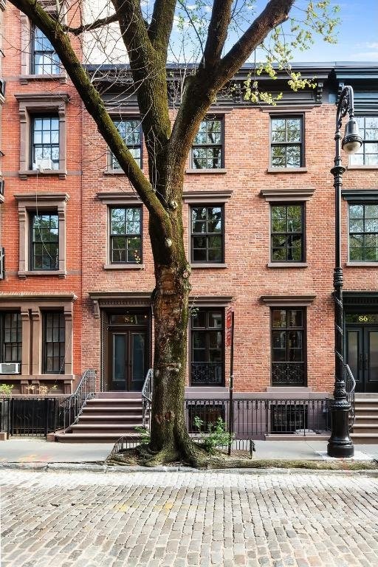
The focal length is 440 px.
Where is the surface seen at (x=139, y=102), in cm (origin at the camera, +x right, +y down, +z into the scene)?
(-104, -384, 938)

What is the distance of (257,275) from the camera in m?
14.6

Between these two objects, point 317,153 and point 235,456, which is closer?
point 235,456

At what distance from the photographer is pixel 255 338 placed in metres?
14.4

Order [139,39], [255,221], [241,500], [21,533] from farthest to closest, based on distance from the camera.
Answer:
[255,221], [139,39], [241,500], [21,533]

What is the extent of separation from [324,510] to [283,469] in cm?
248

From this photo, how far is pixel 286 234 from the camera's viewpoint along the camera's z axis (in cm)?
1485

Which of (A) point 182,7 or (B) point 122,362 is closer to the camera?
(A) point 182,7

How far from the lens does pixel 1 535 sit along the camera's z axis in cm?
564

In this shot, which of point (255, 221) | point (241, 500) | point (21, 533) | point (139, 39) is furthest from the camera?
point (255, 221)

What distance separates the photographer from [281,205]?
15.0m

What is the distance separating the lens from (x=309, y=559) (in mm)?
5020

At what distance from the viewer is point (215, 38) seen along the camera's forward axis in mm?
8422

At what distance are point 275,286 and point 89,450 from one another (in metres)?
7.61

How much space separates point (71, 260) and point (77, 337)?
2622mm

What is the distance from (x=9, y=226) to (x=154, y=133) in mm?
8030

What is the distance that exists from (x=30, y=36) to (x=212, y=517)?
15.6m

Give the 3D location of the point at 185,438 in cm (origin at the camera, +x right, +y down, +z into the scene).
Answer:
(-7, 325, 924)

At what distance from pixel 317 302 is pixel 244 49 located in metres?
8.41

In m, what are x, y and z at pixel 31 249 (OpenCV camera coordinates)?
(-5.42, -1.16, 15.22)

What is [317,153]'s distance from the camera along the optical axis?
1479 cm

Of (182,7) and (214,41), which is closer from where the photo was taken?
(214,41)

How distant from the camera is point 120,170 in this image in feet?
49.2
